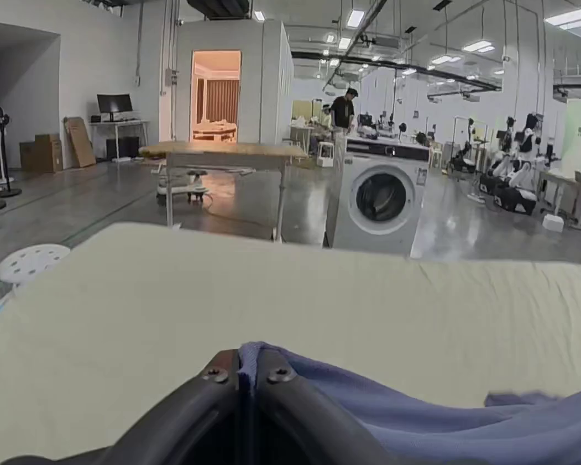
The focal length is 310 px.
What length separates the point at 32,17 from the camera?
2.67 m

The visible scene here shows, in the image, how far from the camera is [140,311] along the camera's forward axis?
0.54 m

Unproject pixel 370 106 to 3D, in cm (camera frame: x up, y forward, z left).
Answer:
(295.2, 694.2, -195.4)

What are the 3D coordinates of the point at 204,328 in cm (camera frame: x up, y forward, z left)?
(-17.6, 53.4, 15.1)

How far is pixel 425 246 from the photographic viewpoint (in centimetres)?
258.3

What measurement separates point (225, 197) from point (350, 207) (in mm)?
1820

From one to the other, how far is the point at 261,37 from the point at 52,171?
4897mm

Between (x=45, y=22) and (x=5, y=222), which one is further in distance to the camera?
(x=45, y=22)

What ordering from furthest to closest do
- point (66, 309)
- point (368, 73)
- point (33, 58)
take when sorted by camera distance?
point (368, 73), point (33, 58), point (66, 309)

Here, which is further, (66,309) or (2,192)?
(2,192)

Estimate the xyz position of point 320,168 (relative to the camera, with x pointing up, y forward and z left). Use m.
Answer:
(1.225, 5.938, -0.599)

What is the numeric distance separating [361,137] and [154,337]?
6.057ft

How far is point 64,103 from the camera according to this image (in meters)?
3.86

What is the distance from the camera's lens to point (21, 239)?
1.83 m

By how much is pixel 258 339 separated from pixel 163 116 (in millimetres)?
6518

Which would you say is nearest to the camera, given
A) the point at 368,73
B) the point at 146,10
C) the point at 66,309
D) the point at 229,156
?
the point at 66,309

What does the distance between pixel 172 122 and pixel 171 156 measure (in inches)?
210.65

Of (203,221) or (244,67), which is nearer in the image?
(203,221)

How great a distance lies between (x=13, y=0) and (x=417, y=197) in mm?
5326

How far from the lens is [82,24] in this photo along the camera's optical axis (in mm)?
3748

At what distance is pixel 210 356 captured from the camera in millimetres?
472

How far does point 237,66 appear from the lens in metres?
6.28

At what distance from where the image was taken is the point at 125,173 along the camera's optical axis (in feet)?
13.64
